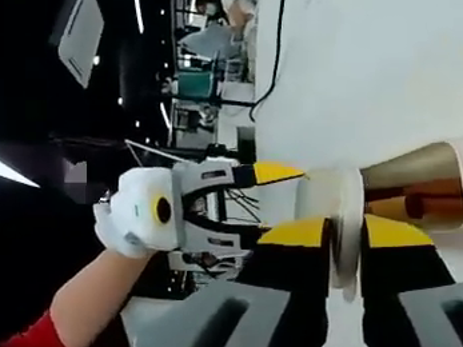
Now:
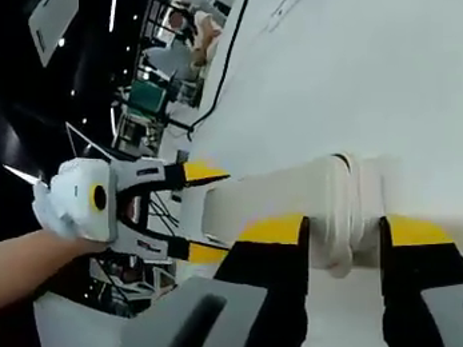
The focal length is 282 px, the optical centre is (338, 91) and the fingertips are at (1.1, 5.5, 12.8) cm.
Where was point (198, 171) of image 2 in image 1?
[269, 171]
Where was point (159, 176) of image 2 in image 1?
[227, 179]
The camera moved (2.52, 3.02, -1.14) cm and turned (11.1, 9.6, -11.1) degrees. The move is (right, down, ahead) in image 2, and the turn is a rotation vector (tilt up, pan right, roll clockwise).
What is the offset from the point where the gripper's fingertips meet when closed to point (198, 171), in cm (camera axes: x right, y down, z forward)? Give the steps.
In image 1: (269, 171)
Lens distortion: too large to triangulate
Depth ≈ 25.6 cm
Right of the camera ≈ -14.4 cm
Down from the camera ≈ 8.3 cm
From the fingertips = (right, down, depth) − fingertips = (-14.4, 8.3, 25.6) − (1.1, 5.5, 12.8) = (-15.5, 2.8, 12.8) cm
If I closed now, would that point be between the fingertips? no
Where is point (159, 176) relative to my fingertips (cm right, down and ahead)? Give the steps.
In image 1: (227, 179)
Lens distortion: too large to triangulate
Depth ≈ 23.5 cm
Right of the camera ≈ -18.2 cm
Down from the camera ≈ 8.7 cm
From the fingertips = (right, down, depth) − fingertips = (-18.2, 8.7, 23.5) − (1.1, 5.5, 12.8) = (-19.3, 3.2, 10.7) cm
If I closed now, would that point be between the fingertips? no
